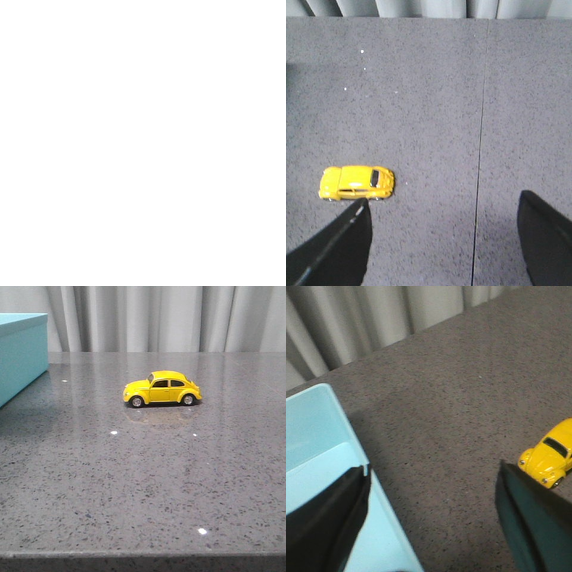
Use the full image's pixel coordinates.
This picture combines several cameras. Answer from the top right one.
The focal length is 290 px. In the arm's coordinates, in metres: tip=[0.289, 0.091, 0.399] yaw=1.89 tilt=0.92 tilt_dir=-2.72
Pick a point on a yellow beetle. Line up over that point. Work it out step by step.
Yellow beetle: pixel (357, 183)
Spot straight below the gripper: (479, 285)
Gap right in the picture ≈ -0.155 m
Gap up in the picture ≈ 0.123 m
Picture right, in the arm's axes = (cos(yaw), sin(yaw)) = (cos(1.89), sin(1.89)) = (-0.314, 0.949)
Picture up, in the arm's axes = (-sin(yaw), cos(yaw)) = (-0.949, -0.314)
Move = gap right × picture right + gap up × picture up = -0.155 × (-0.314, 0.949) + 0.123 × (-0.949, -0.314) = (-0.068, -0.186) m
New position = tip + move = (0.289, 0.091) + (-0.068, -0.186) = (0.221, -0.095) m
Distance to move = √((-0.068)² + (-0.186)²) = 0.198 m
Lined up before moving (within 0.02 m)? 0.198 ≥ 0.02, so no
